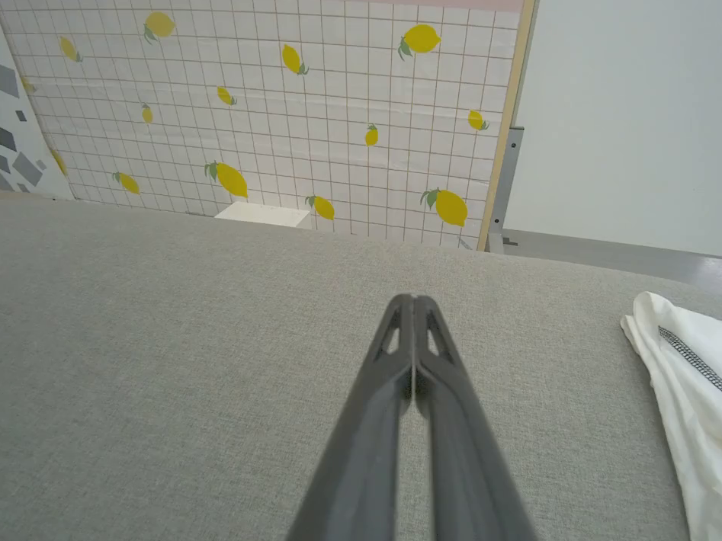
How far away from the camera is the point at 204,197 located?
1.129 m

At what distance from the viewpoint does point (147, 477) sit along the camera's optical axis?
0.747 feet

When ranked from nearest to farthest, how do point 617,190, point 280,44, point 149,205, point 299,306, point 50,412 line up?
point 50,412 → point 299,306 → point 280,44 → point 617,190 → point 149,205

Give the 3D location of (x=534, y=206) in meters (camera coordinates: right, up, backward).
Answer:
(0.496, 0.184, -1.040)

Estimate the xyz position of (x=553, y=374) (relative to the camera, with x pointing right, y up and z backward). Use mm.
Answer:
(150, -81, -280)

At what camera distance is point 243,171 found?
1.040 metres

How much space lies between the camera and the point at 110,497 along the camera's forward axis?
220mm

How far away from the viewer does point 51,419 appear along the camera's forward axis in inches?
10.21

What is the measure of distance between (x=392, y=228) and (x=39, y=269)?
737 mm

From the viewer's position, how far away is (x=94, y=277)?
1.280ft

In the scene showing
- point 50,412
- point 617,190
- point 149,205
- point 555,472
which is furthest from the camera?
point 149,205

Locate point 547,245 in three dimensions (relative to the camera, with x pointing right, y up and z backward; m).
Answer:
(0.579, 0.076, -1.126)

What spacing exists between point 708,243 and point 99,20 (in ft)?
5.467

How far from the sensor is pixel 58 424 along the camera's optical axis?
257 millimetres

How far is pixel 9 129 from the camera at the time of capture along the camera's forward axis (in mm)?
1190

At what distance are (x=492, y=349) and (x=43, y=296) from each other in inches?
15.94

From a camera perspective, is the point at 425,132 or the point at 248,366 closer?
the point at 248,366

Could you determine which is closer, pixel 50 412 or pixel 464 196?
pixel 50 412

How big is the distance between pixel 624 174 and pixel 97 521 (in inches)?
45.84

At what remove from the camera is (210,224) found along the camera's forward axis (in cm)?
49.3

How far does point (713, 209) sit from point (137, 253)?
128.1 centimetres

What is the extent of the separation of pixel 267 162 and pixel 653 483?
0.988 m

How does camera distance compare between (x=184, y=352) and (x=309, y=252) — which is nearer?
(x=184, y=352)
